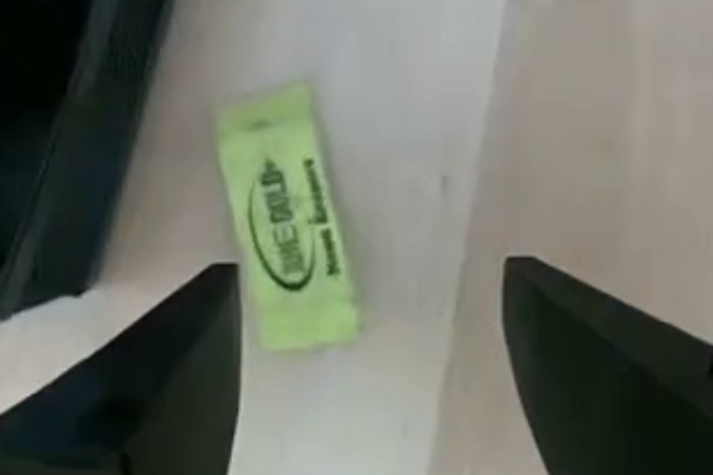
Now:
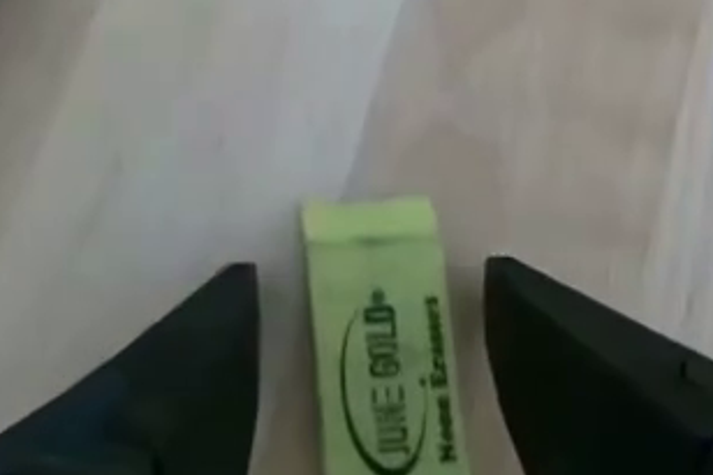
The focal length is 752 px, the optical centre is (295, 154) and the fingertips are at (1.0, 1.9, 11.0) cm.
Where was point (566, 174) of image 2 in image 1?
[683, 13]
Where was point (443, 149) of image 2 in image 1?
[574, 10]
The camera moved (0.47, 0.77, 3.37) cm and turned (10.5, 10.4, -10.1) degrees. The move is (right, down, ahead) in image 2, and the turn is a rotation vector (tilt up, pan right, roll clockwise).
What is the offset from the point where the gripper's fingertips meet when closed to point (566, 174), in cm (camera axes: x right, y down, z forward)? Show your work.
Match in image 1: (683, 13)
Lens distortion: small
Corrected for the turn = (683, 13) rotated by (-10.5, -10.4, 10.1) degrees = (526, 210)
Disparity in x = 526 - 566 = -40 px
Pixels from centre = 526 - 295 = 231 px
Depth = (focal length * move right - pixels from centre * move ahead) / disparity = (752 * 0.47 - 231 * 3.37) / (-40) = (353.44 - 778.47) / (-40) = -425.03 / (-40) = 10.6 cm
Right of the camera = (x - centre x) * depth / focal length = (566 - 295) * 10.6 / 752 = 3.8 cm
Down from the camera = (y - centre y) * depth / focal length = (174 - 154) * 10.6 / 752 = 0.3 cm
From the fingertips = (right, down, depth) - fingertips = (3.8, 0.3, 10.6) - (1.0, 1.9, 11.0) = (2.8, -1.6, -0.4) cm
Is that point where the fingertips would close? maybe
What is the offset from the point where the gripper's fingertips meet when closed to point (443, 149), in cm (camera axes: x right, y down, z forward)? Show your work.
Match in image 1: (574, 10)
Lens distortion: small
Corrected for the turn = (574, 10) rotated by (-10.5, -10.4, 10.1) degrees = (432, 189)
Disparity in y = 189 - 149 = 40 px
Pixels from centre = 189 - 154 = 35 px
Depth = (focal length * move down - pixels from centre * move ahead) / disparity = (752 * 0.77 - 35 * 3.37) / 40 = (579.04 - 117.95) / 40 = 461.09 / 40 = 11.5 cm
Right of the camera = (x - centre x) * depth / focal length = (443 - 295) * 11.5 / 752 = 2.3 cm
Down from the camera = (y - centre y) * depth / focal length = (149 - 154) * 11.5 / 752 = -0.1 cm
From the fingertips = (right, down, depth) - fingertips = (2.3, -0.1, 11.5) - (1.0, 1.9, 11.0) = (1.3, -2.0, 0.5) cm
Is that point where the fingertips would close? maybe
